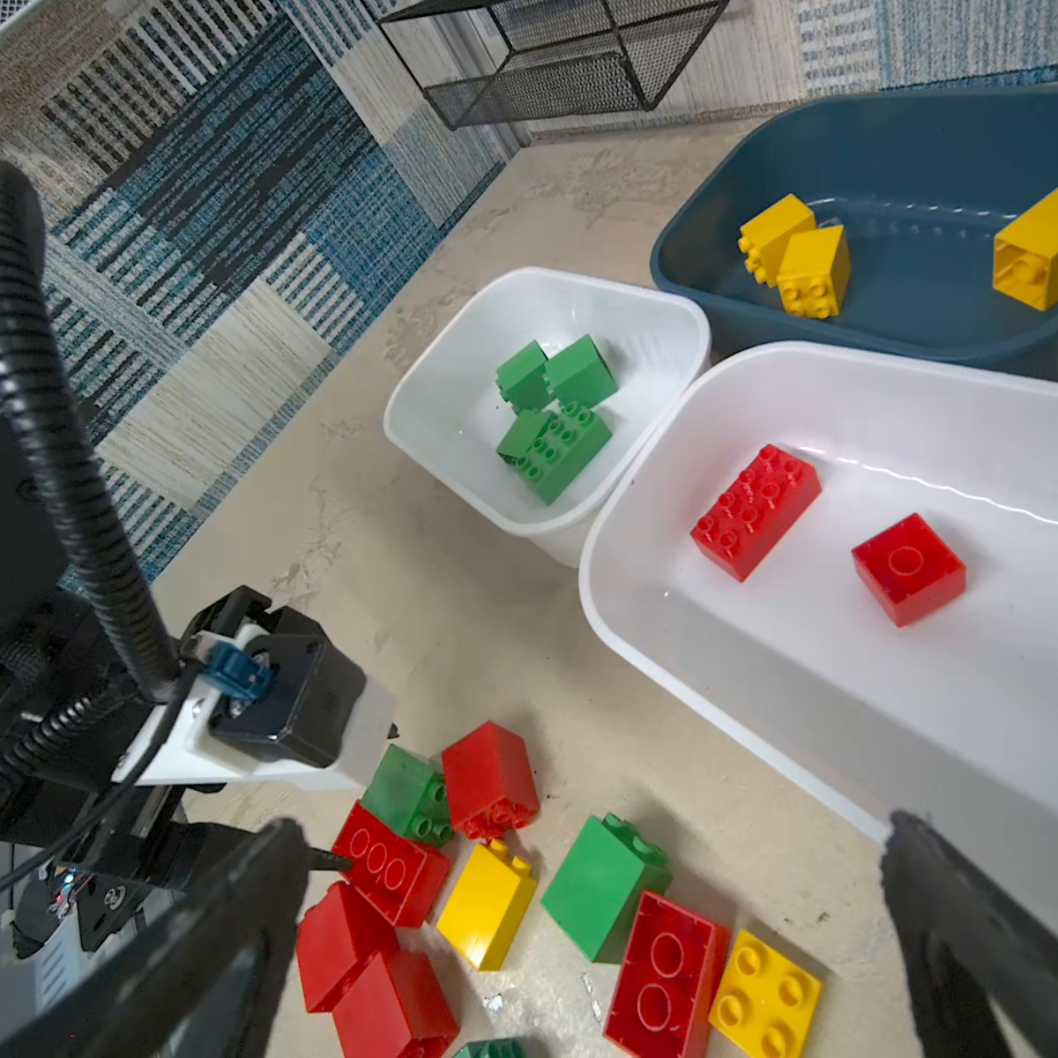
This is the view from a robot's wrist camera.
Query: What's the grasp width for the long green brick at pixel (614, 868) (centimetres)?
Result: 3.4 centimetres
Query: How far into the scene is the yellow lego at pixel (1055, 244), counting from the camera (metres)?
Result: 0.283 metres
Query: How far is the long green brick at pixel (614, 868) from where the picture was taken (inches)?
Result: 9.5 inches
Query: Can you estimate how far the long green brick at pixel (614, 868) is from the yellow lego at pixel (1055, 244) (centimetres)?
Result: 33.4 centimetres
